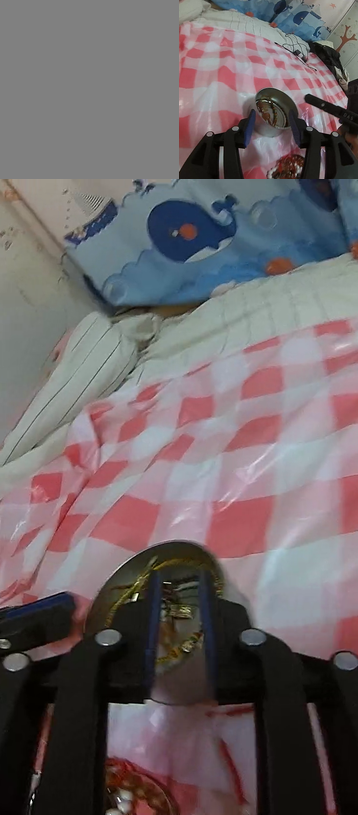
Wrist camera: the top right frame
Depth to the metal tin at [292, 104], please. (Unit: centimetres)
20.2
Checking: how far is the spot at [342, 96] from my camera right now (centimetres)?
48.3
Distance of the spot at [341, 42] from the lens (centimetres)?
102.3
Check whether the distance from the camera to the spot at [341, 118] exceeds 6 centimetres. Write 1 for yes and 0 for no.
1
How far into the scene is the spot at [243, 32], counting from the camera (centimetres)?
37.1
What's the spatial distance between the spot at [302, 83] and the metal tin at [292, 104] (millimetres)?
174
